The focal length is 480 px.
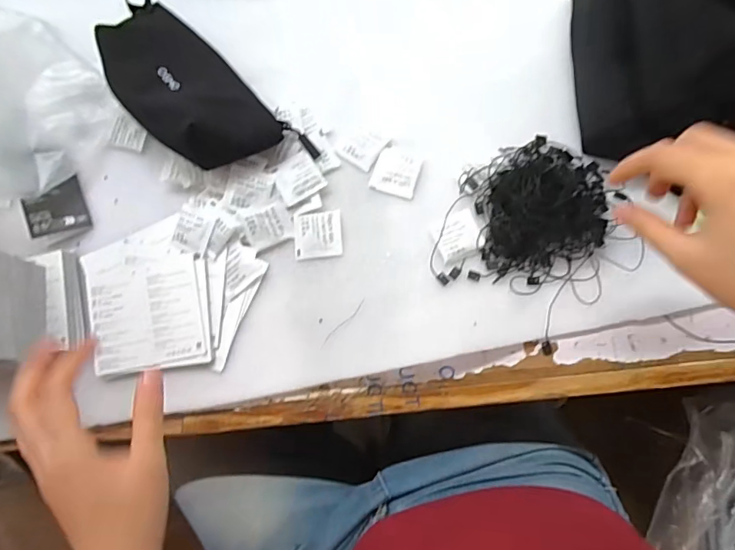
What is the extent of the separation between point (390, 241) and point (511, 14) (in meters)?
0.263

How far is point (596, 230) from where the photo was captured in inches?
15.78

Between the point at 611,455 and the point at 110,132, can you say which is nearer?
the point at 110,132

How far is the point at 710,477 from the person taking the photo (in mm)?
497

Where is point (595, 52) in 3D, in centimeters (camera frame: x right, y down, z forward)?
(19.5, -19.0, 41.0)

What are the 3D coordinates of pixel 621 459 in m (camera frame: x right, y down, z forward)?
(0.404, 0.294, 0.750)

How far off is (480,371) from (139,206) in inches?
13.93

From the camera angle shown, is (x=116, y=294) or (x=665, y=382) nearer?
(x=665, y=382)

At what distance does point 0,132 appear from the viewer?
0.469m

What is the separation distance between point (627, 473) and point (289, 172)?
0.698 meters

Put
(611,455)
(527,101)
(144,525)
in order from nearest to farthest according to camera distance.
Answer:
(144,525)
(527,101)
(611,455)

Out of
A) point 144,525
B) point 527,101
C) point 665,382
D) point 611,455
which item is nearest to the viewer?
point 144,525

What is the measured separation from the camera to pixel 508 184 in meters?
0.408

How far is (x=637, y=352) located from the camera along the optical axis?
393mm

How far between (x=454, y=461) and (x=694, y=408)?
30.0 centimetres

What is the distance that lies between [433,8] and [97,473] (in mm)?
495

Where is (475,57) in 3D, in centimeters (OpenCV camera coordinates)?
(10.5, -21.2, 47.1)

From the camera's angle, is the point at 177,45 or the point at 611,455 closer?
the point at 177,45

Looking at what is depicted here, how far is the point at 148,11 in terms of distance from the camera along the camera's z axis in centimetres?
49.6

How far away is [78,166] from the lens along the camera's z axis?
0.488m

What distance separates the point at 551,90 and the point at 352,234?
227 mm

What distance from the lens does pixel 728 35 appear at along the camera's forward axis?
311mm

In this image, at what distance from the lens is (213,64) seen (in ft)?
1.512
